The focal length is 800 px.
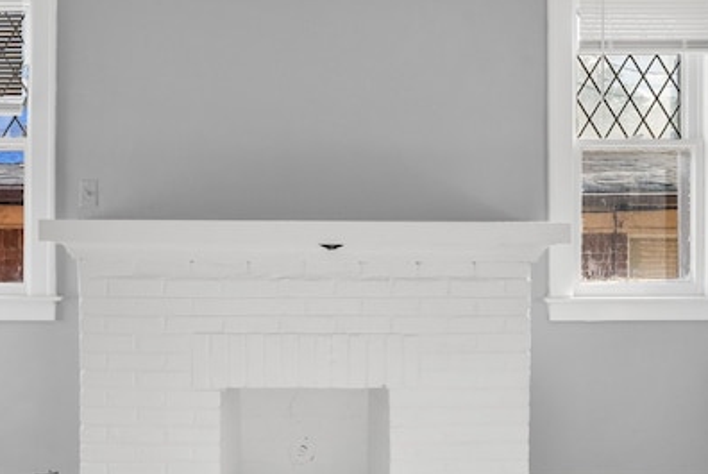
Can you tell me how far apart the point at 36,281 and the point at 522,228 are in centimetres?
197

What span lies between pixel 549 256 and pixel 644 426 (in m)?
0.82

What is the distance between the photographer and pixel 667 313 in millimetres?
3423

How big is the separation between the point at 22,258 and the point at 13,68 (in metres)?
0.81

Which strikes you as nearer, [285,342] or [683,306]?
[285,342]

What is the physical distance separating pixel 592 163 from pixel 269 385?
1.70m

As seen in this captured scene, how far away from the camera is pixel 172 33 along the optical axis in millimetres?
3292

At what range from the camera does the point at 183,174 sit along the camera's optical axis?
327 cm

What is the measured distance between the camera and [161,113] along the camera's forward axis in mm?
3279

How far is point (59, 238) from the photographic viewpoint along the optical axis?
2727mm

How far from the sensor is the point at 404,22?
3356 millimetres

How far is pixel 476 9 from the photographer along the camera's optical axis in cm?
338

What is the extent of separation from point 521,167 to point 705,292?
0.96 meters

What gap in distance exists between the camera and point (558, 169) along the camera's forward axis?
336 centimetres

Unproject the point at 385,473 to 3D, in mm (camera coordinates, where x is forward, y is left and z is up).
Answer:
(2981, -116, -884)

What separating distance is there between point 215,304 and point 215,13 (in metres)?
1.26

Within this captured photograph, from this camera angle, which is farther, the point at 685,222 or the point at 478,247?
the point at 685,222

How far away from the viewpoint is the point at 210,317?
287cm

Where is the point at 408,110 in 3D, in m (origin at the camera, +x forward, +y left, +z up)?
(3.35, -0.23, 0.53)

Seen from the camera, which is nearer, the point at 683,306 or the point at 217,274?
the point at 217,274

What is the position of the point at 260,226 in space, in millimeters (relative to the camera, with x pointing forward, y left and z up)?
(2741, 326, 37)
